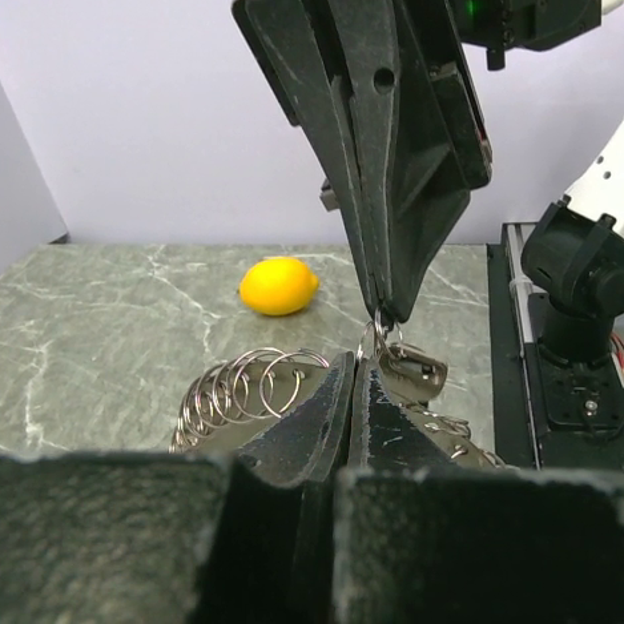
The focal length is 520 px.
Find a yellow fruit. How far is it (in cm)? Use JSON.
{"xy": [280, 285], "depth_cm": 58.7}
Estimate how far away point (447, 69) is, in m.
0.193
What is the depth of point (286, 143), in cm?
73.0
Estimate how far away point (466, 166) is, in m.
0.210
